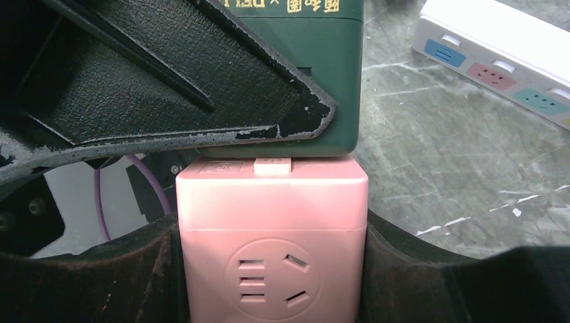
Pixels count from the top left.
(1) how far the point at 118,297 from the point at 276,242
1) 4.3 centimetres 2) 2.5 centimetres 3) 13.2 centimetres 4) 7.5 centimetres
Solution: 1) 4.3 centimetres
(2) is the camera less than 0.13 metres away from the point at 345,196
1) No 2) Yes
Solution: 2) Yes
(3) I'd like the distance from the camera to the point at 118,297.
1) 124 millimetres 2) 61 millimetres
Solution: 2) 61 millimetres
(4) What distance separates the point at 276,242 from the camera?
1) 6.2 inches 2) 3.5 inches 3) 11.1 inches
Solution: 2) 3.5 inches
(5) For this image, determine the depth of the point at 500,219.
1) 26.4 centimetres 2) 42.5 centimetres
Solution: 1) 26.4 centimetres
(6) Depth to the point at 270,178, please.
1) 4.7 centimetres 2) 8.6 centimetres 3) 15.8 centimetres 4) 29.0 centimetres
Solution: 2) 8.6 centimetres
